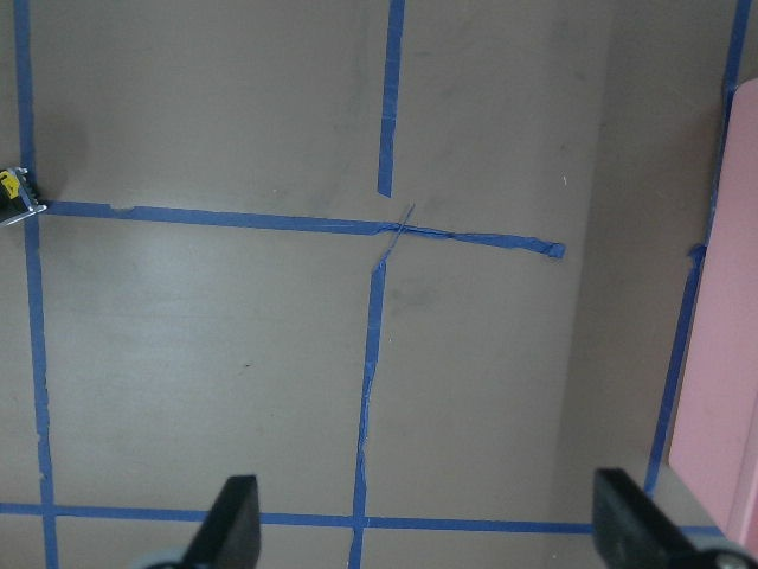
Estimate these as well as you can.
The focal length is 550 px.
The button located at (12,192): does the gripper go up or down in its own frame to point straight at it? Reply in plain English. In the gripper's own frame, the vertical direction toward the button located at (12,192) is up.
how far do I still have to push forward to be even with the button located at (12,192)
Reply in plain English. Along the tool axis, the button located at (12,192) sits beyond the tool tip by 192 mm.
